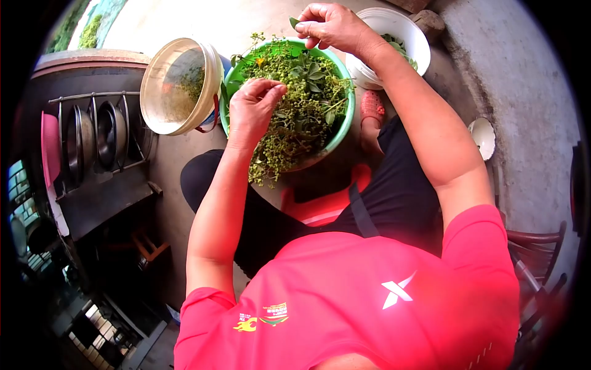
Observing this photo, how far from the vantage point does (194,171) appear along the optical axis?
1.196ft

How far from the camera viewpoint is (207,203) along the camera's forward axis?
0.912ft

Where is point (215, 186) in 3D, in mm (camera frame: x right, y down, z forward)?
(-128, -3, 276)

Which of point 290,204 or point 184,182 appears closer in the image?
point 184,182

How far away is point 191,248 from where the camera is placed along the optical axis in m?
0.27

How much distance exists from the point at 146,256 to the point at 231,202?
1.11m

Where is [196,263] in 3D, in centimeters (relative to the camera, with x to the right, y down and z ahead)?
(-16.2, 12.1, 25.5)

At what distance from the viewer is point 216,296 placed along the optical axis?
0.21 m

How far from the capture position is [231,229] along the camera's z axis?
290mm

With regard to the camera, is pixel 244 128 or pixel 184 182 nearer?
pixel 244 128

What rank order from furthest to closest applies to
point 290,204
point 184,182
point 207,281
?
point 290,204
point 184,182
point 207,281

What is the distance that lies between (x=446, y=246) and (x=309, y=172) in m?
0.68

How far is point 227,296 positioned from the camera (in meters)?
0.23

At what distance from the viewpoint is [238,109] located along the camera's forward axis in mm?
256

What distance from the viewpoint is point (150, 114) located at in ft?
1.47

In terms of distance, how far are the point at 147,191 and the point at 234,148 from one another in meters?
1.02

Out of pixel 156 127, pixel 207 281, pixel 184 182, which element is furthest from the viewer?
pixel 156 127

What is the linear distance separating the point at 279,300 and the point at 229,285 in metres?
0.10

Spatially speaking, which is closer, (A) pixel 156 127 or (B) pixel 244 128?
(B) pixel 244 128

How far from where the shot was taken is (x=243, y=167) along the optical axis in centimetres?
28.2

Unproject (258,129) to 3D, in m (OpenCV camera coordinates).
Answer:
(-0.059, -0.088, 0.269)

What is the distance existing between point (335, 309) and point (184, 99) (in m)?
0.82

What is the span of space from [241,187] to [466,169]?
1.101 feet
